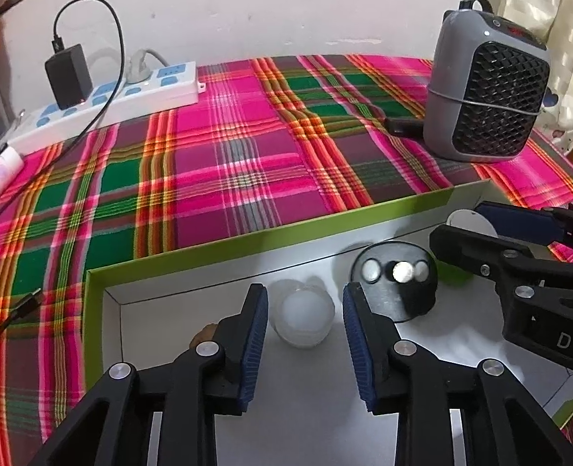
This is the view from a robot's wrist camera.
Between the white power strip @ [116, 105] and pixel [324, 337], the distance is 29.1 centimetres.
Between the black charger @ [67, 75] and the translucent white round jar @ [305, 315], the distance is 32.9 centimetres.
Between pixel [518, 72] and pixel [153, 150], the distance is 30.3 centimetres.
